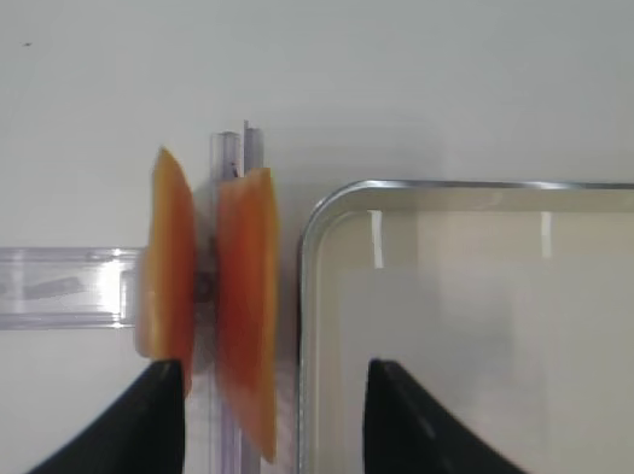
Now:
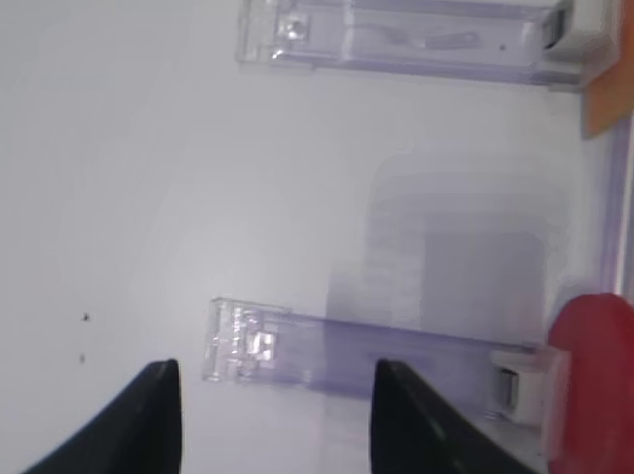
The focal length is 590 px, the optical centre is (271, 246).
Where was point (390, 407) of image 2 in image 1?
on the gripper
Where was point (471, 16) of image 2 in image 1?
[67, 261]
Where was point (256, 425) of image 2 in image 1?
out of view
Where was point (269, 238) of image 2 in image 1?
out of view
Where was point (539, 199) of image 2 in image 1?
hidden
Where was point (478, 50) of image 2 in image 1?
[80, 296]
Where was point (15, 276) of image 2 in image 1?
out of view
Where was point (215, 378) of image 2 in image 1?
out of view
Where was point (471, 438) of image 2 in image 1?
on the gripper
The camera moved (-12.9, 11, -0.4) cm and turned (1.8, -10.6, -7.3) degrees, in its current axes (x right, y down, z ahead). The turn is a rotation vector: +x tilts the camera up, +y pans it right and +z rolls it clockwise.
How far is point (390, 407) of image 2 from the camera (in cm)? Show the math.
Match in image 1: it moves with the camera, so can't triangulate
Depth by eye ≈ 10.2 cm
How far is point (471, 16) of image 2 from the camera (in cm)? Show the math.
Match in image 1: (67, 261)
Lens distortion: small
Without the rotation = (67, 261) rotated by (-1.8, 10.6, 7.3) degrees = (181, 260)
Disparity in x = 181 - 471 = -290 px
Pixels from centre = 181 - 271 = -90 px
Depth = (focal length × move right - pixels from centre × move ahead) / disparity = (590 × (-12.9) - (-90) × (-0.4)) / (-290) = (-7611 - 36) / (-290) = -7647 / (-290) = 26.4 cm
